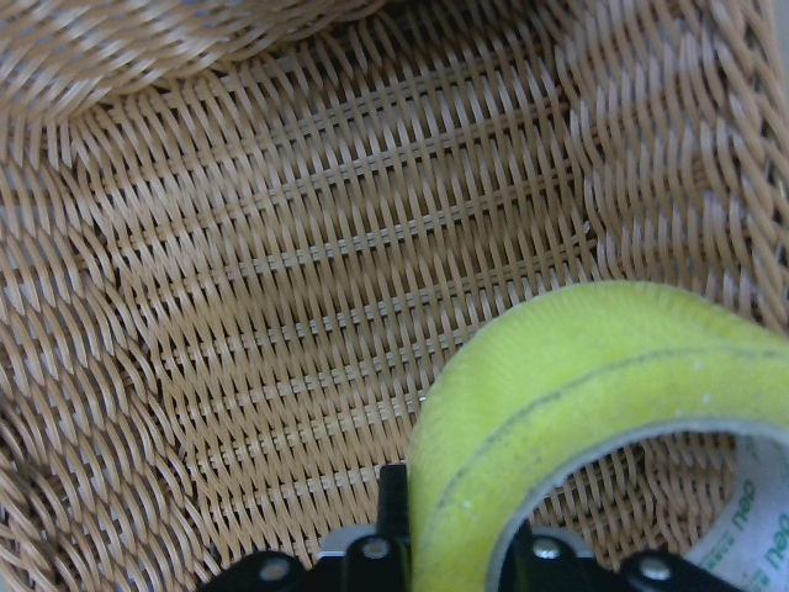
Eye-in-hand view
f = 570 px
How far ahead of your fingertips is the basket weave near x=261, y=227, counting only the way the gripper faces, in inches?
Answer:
2.5
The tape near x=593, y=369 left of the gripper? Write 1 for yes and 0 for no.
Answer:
0
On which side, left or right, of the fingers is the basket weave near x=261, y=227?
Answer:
left
